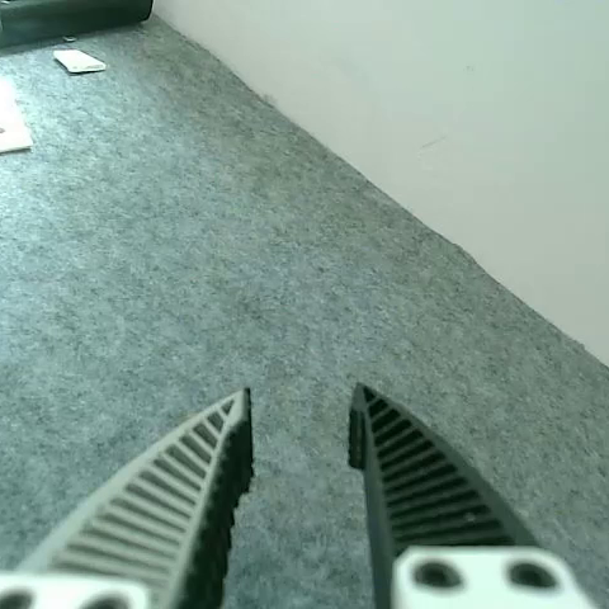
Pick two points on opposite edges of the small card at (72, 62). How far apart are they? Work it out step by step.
Real size ≈ 2.9 cm
Edges: (57, 62), (100, 62)
Size in the image = 100 - 57 = 43 px
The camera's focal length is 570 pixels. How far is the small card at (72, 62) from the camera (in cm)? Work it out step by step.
Distance = focal length · real size / size in the image = 570 · 2.9 / 43 = 38.4 cm
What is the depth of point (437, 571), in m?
0.075
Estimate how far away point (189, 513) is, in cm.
8.9
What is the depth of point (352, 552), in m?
0.236
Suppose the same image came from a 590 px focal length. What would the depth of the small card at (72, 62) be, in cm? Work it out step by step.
Distance = focal length · real size / size in the image = 590 · 2.9 / 43 = 39.8 cm
